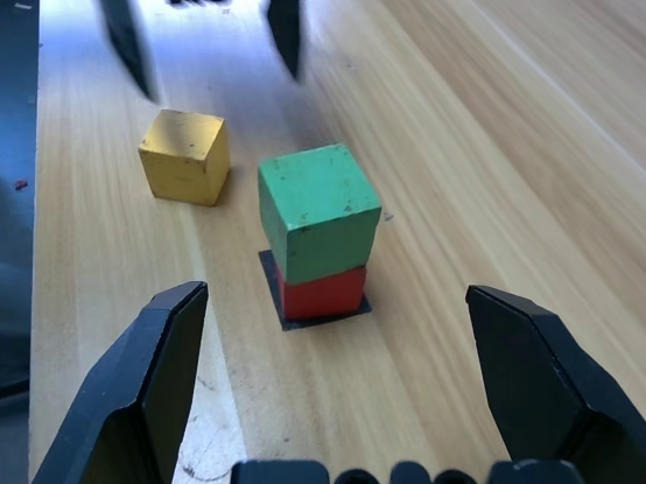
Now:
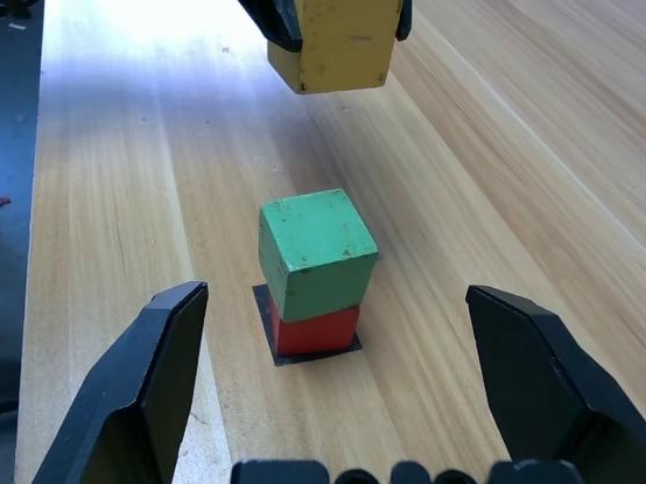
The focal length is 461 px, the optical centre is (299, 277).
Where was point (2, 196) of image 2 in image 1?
[20, 179]
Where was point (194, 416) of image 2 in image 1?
[202, 383]
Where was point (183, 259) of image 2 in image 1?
[188, 227]
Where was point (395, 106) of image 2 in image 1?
[404, 61]
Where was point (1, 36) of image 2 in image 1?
[7, 17]
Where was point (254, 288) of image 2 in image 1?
[260, 254]
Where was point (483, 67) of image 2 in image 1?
[498, 13]
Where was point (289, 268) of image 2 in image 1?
[288, 227]
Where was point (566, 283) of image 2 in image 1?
[586, 238]
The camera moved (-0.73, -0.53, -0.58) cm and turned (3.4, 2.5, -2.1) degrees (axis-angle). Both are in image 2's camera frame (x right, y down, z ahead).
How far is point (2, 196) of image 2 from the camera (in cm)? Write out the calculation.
Match in image 1: (20, 179)
Lens distortion: small
With the camera's turn undone = (20, 179) rotated by (-3.4, -2.5, 2.1) degrees = (-1, 194)
Disparity in x = -1 - 2 = -3 px, too small to triangulate
Estimated depth: about 127.0 cm
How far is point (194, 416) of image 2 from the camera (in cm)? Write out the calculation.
Match in image 1: (202, 383)
Lens distortion: small
With the camera's turn undone = (202, 383) rotated by (-3.4, -2.5, 2.1) degrees = (175, 409)
Disparity in x = 175 - 194 = -19 px
Pixels from centre = 175 - 299 = -124 px
Depth = (focal length * move right - pixels from centre * move ahead) / disparity = (461 * (-0.73) - (-124) * (-0.58)) / (-19) = (-336.53 - 71.92) / (-19) = -408.45 / (-19) = 21.5 cm
